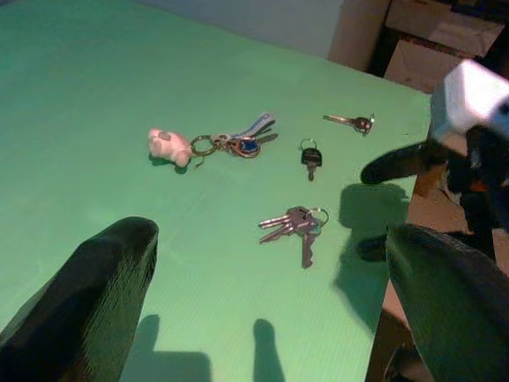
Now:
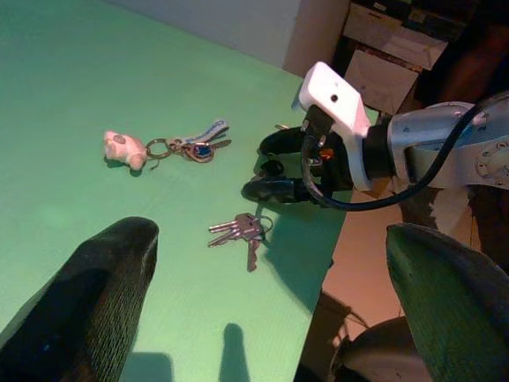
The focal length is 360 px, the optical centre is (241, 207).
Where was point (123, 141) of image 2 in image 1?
[169, 138]
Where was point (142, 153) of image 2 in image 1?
[187, 149]
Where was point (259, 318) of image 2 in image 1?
[319, 319]
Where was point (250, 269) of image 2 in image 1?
[305, 266]
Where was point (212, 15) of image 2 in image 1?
[251, 10]
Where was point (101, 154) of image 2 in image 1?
[146, 152]
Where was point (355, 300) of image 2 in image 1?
hidden
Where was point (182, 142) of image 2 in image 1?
[227, 138]
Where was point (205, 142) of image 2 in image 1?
[251, 137]
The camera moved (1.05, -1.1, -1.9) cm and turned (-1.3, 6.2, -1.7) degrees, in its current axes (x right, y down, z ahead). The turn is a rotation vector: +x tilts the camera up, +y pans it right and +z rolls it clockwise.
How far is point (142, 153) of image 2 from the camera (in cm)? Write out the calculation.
Match in image 1: (187, 149)
Lens distortion: small
With the camera's turn undone = (187, 149) rotated by (1.3, -6.2, 1.7) degrees = (148, 137)
Disparity in y = 137 - 153 = -16 px
Pixels from centre = 137 - 207 = -70 px
Depth = (focal length * move down - pixels from centre * move ahead) / disparity = (360 * (-1.1) - (-70) * (-1.9)) / (-16) = (-396 - 133) / (-16) = -529 / (-16) = 33.1 cm
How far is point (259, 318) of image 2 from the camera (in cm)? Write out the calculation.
Match in image 1: (319, 319)
Lens distortion: small
With the camera's turn undone = (319, 319) rotated by (1.3, -6.2, 1.7) degrees = (275, 310)
Disparity in x = 275 - 259 = 16 px
Pixels from centre = 275 - 241 = 34 px
Depth = (focal length * move right - pixels from centre * move ahead) / disparity = (360 * 1.05 - 34 * (-1.9)) / 16 = (378 - (-64.6)) / 16 = 442.6 / 16 = 27.7 cm
